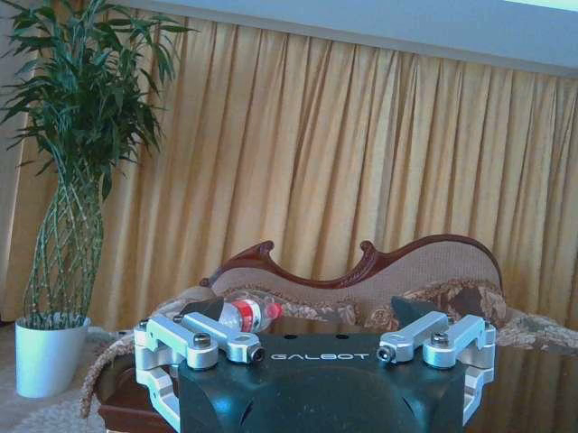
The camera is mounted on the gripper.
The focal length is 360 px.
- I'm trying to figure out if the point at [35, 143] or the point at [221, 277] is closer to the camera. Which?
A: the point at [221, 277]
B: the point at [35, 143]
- A
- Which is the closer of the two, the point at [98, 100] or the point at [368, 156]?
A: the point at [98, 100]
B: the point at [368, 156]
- A
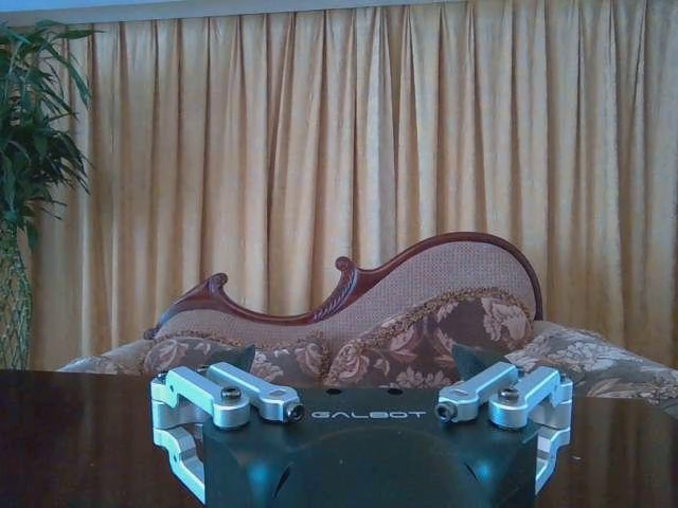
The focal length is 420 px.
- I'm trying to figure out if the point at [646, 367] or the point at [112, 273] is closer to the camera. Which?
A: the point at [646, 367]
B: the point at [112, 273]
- A
